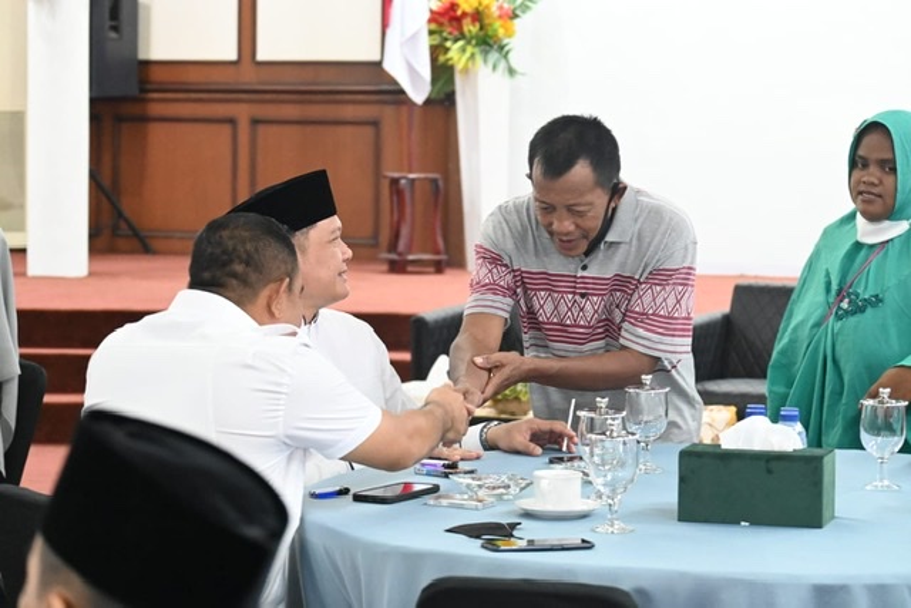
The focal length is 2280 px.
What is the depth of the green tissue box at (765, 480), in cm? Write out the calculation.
Edges: (678, 483), (835, 489)
True size across the view: about 27.1 cm
Apparent size = sqrt((835 - 678)^2 + (489 - 483)^2) = 157 px
Depth = focal length * true size / apparent size = 2280 * 27.1 / 157 = 393.6 cm
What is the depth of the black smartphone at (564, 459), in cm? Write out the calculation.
Edges: (548, 458), (582, 460)
True size across the view: about 7.2 cm
Apparent size = sqrt((582 - 548)^2 + (460 - 458)^2) = 34 px
Depth = focal length * true size / apparent size = 2280 * 7.2 / 34 = 482.8 cm
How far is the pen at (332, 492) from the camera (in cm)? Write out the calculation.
Edges: (309, 495), (350, 490)
True size across the view: about 8.0 cm
Apparent size = sqrt((350 - 309)^2 + (495 - 490)^2) = 41 px
Depth = focal length * true size / apparent size = 2280 * 8.0 / 41 = 444.9 cm
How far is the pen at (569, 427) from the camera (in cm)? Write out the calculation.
Edges: (573, 398), (564, 451)
True size across the view: about 12.0 cm
Apparent size = sqrt((573 - 564)^2 + (451 - 398)^2) = 54 px
Depth = focal length * true size / apparent size = 2280 * 12.0 / 54 = 506.7 cm
